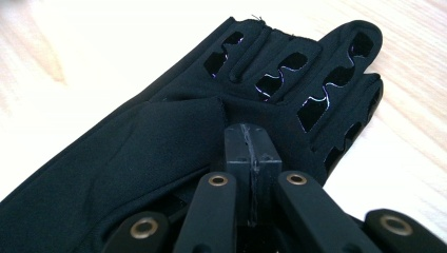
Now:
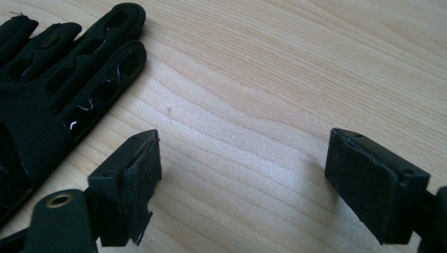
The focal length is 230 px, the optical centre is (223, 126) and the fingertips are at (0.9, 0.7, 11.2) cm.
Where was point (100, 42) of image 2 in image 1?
[349, 73]
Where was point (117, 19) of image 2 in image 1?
[360, 44]
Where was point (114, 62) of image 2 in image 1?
[364, 101]
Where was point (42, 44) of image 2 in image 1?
[287, 61]
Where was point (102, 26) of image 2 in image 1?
[345, 50]
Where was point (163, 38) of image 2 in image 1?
[378, 66]
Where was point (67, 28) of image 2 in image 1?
[312, 48]
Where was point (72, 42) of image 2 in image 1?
[310, 62]
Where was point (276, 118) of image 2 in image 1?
out of view
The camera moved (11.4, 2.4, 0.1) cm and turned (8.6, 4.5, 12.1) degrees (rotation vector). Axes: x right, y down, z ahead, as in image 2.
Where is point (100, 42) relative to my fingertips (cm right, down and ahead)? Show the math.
Same point in image 1: (349, 73)
Lens distortion: small
Without the rotation = (349, 73) rotated by (-8.6, -4.5, -12.1) degrees = (314, 88)
Shift in x = 314 - 100 = 214 px
Pixels from centre = 314 - 223 = 91 px
Depth = (focal length * move right - pixels from centre * move ahead) / shift = (230 * 11.4 - 91 * 0.1) / 214 = (2622 - 9.1) / 214 = 2612.9 / 214 = 12.2 cm
Right of the camera = (x - centre x) * depth / focal length = (100 - 223) * 12.2 / 230 = -6.5 cm
Down from the camera = (y - centre y) * depth / focal length = (42 - 126) * 12.2 / 230 = -4.5 cm
From the fingertips = (right, down, depth) - fingertips = (-6.5, -4.5, 12.2) - (0.9, 0.7, 11.2) = (-7.4, -5.2, 1.0) cm
Between the fingers? no
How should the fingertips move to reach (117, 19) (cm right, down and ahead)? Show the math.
Same point in image 1: (360, 44)
Lens distortion: small
Without the rotation = (360, 44) rotated by (-8.6, -4.5, -12.1) degrees = (316, 61)
Shift in x = 316 - 117 = 199 px
Pixels from centre = 316 - 223 = 93 px
Depth = (focal length * move right - pixels from centre * move ahead) / shift = (230 * 11.4 - 93 * 0.1) / 199 = (2622 - 9.3) / 199 = 2612.7 / 199 = 13.1 cm
Right of the camera = (x - centre x) * depth / focal length = (117 - 223) * 13.1 / 230 = -6.0 cm
Down from the camera = (y - centre y) * depth / focal length = (19 - 126) * 13.1 / 230 = -6.1 cm
From the fingertips = (right, down, depth) - fingertips = (-6.0, -6.1, 13.1) - (0.9, 0.7, 11.2) = (-6.9, -6.8, 1.9) cm
Between the fingers? no
